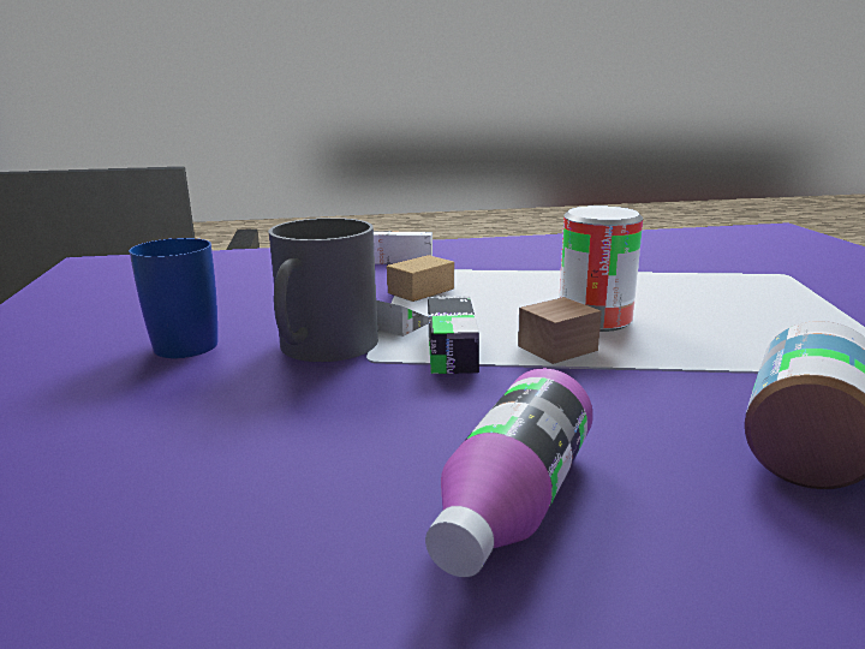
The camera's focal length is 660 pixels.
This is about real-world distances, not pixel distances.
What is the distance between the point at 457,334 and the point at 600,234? Approximately 0.173 m
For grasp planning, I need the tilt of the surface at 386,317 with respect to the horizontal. Approximately 90°
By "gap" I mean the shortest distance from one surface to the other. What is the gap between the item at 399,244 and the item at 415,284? Approximately 0.084 m
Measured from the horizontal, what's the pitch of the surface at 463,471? Approximately 39°
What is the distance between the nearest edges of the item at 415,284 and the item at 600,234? Approximately 0.140 m
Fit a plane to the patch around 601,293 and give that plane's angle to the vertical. Approximately 0°
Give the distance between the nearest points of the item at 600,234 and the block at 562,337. Approximately 0.020 m
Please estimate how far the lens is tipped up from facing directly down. Approximately 69°
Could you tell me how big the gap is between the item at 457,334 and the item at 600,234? Approximately 0.096 m
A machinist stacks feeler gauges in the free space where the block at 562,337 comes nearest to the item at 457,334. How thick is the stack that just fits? Approximately 0.041 m
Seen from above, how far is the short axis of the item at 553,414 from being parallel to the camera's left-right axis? Approximately 26°
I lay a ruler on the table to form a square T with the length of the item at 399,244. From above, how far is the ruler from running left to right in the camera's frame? Approximately 84°
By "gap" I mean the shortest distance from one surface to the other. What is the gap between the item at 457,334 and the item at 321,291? Approximately 0.048 m
